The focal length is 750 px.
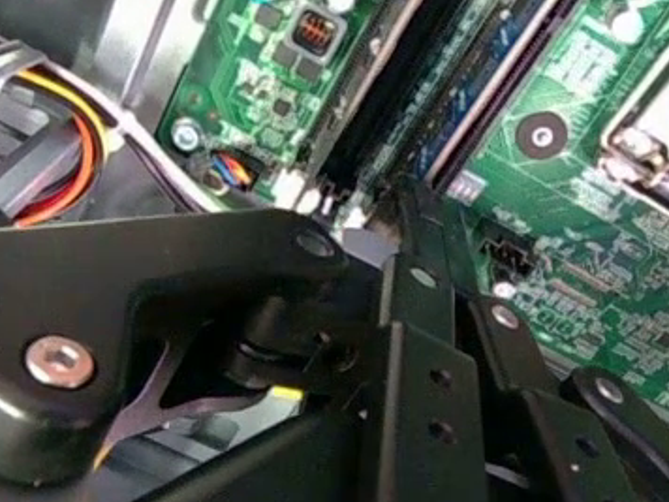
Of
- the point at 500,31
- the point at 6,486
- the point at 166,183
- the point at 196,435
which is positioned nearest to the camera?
the point at 6,486

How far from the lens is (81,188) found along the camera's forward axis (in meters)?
0.17

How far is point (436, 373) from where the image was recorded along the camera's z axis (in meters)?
0.10

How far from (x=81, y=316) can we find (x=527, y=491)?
0.06 metres

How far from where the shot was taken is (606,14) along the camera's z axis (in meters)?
0.16

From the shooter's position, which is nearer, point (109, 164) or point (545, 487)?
point (545, 487)

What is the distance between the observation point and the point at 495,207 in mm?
186

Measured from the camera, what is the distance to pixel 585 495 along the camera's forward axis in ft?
0.28

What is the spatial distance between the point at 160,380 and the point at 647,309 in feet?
0.47

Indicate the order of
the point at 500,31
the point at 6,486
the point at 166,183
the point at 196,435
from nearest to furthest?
1. the point at 6,486
2. the point at 500,31
3. the point at 166,183
4. the point at 196,435

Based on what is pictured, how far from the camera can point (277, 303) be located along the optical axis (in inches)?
4.37

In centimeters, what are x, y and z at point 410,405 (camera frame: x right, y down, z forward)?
(0.9, 1.8, 8.6)

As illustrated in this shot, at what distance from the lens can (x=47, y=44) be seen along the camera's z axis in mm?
192

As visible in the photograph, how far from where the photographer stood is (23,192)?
15.1 centimetres

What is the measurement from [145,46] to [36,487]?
130mm

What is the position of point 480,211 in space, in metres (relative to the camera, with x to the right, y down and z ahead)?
(0.037, -0.010, 0.187)

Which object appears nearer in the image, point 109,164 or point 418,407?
point 418,407

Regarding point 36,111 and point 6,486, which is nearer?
point 6,486

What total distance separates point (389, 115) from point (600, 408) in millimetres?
88

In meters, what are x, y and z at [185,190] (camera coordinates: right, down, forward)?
(-0.036, -0.014, 0.183)

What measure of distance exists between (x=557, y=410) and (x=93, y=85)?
0.458 ft

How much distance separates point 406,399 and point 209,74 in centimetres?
11.4

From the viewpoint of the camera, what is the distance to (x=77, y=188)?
165 mm
